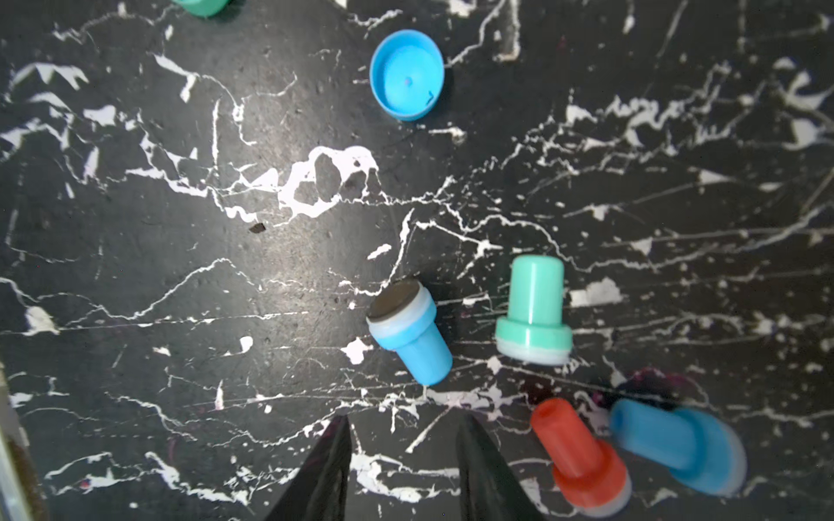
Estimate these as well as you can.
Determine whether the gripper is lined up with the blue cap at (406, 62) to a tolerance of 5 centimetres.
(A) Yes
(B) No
B
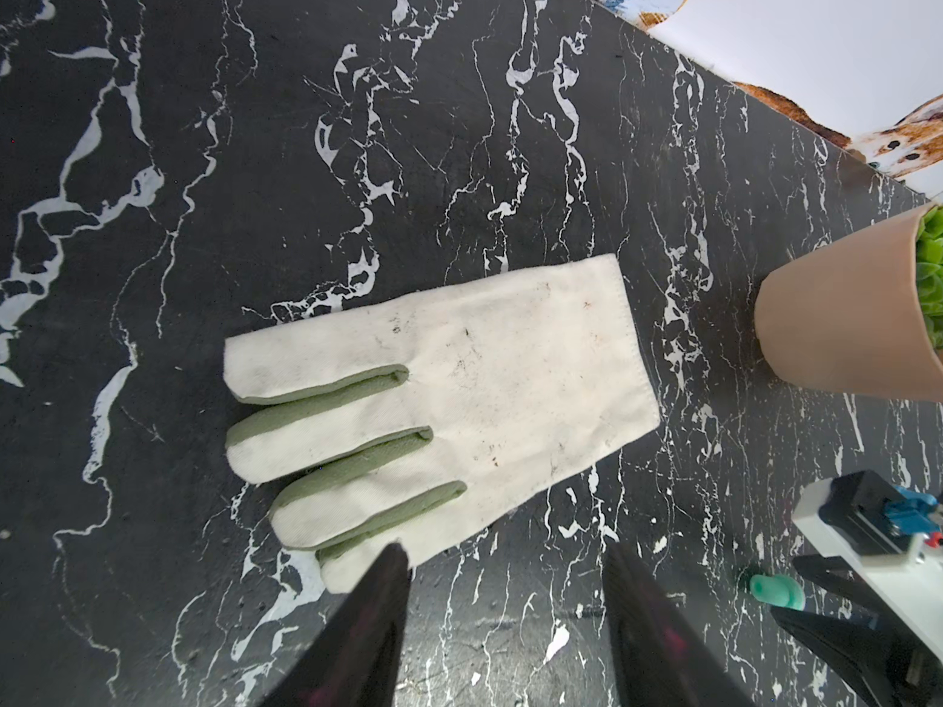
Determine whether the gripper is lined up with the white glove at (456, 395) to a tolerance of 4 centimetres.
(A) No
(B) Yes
A
